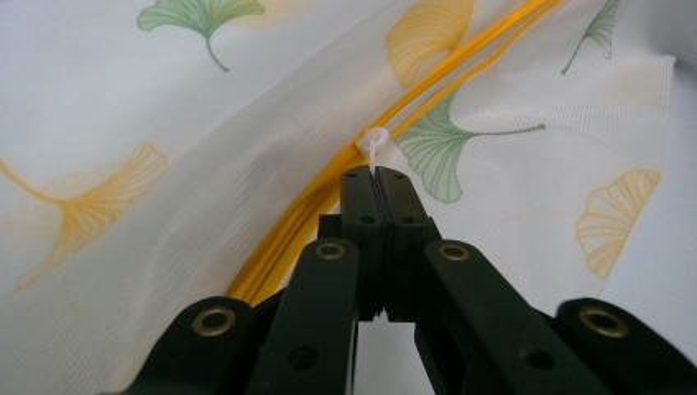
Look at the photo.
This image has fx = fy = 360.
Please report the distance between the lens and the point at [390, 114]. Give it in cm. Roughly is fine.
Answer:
Approximately 17 cm.
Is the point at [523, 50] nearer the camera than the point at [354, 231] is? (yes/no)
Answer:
No.
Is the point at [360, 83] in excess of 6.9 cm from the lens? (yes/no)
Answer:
Yes.
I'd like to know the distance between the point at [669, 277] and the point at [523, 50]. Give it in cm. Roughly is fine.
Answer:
Approximately 13 cm.
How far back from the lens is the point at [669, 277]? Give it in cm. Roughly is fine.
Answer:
Approximately 16 cm.
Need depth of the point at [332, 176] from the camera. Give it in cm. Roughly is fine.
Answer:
Approximately 14 cm.
